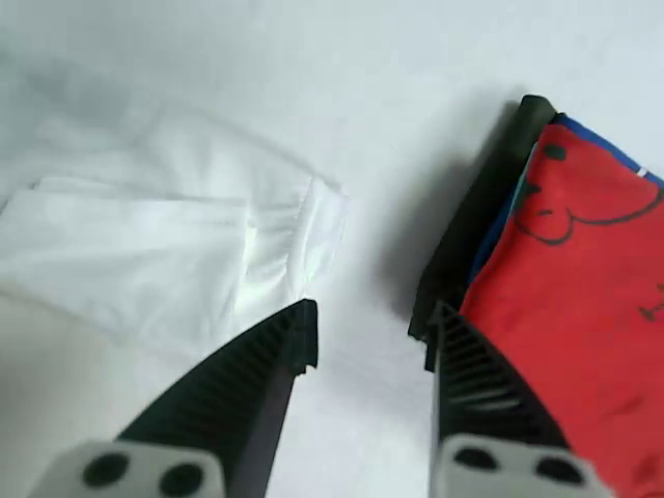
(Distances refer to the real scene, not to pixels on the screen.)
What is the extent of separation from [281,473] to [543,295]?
17.4 centimetres

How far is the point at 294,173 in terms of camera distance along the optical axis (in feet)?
0.841

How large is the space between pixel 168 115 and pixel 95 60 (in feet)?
0.144

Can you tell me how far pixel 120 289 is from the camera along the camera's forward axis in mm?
248

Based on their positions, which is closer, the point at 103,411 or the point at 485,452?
the point at 485,452

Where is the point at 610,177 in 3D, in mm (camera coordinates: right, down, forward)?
(123, -33, 216)

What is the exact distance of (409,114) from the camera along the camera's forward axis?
10.36 inches

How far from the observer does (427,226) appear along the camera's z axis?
0.879 feet

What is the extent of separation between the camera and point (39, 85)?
0.236 meters

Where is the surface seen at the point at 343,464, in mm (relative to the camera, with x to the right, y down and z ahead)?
(1, 124, 271)

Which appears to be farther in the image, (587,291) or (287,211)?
(287,211)

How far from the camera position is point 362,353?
0.268 meters

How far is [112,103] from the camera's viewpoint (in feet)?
0.792

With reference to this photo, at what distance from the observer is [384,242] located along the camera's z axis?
26.5 cm

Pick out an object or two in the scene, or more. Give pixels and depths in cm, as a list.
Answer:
- black shirt (478, 228): 25.4 cm

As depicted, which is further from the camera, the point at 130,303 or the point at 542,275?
the point at 130,303

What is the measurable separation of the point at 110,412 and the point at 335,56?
0.744 feet

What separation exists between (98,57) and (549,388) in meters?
0.270
